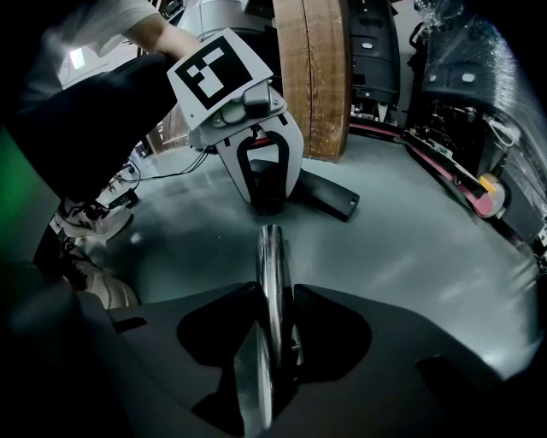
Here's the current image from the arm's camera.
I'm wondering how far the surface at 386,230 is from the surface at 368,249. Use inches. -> 2.1in
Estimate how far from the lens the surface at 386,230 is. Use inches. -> Roughly 6.3in from the viewpoint.
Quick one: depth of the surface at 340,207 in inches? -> It's roughly 6.8in from the lens.
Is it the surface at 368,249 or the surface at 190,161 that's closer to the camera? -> The surface at 368,249 is in front.
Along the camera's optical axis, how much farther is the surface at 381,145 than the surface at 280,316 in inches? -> I'd say 15.6in.
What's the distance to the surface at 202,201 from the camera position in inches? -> About 9.6in.
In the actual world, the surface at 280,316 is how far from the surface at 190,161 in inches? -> It's about 25.9in.
